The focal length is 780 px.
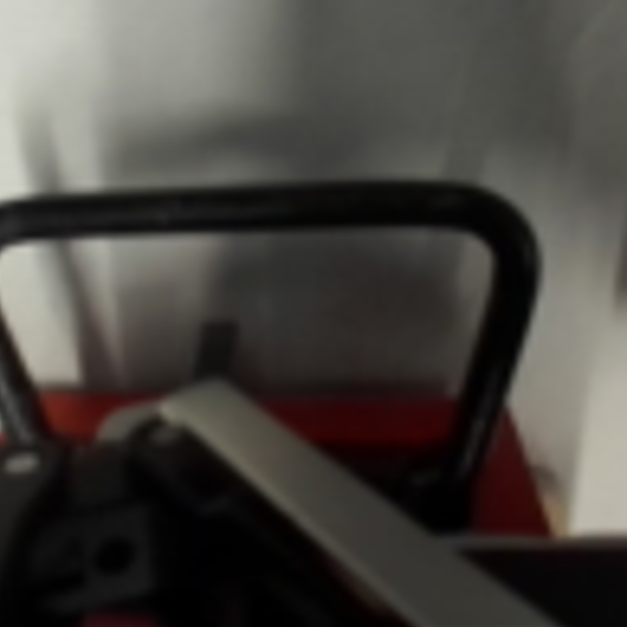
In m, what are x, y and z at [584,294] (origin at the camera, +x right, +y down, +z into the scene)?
(0.063, -0.005, 0.183)

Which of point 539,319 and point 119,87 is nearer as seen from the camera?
point 119,87

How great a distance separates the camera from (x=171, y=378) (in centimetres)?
19.7

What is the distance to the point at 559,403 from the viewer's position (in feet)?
0.651

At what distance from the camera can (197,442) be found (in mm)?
107

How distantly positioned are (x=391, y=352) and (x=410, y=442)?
0.098ft

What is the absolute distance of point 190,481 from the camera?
0.335 feet

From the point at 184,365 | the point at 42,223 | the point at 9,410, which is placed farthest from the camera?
the point at 184,365

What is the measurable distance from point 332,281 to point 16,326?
3.08 inches

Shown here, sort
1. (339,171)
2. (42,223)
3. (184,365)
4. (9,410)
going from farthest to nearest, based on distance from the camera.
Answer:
(184,365), (339,171), (9,410), (42,223)

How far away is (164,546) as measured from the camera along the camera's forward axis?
104 mm

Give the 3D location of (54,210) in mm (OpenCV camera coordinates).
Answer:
(-42, -17, 126)

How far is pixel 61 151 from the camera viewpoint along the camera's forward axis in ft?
0.553

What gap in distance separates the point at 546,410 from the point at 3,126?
145 mm

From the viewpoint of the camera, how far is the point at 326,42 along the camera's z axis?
15.6cm

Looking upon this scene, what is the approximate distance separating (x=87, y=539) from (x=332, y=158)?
0.097 metres

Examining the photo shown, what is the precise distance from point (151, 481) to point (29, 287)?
97 mm

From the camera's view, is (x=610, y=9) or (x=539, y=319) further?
(x=539, y=319)

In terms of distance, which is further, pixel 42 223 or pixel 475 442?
pixel 475 442

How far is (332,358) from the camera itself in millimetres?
193

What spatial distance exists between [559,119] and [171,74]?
0.082 meters

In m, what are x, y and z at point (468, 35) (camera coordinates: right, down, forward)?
(0.031, -0.057, 0.155)

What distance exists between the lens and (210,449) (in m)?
0.104
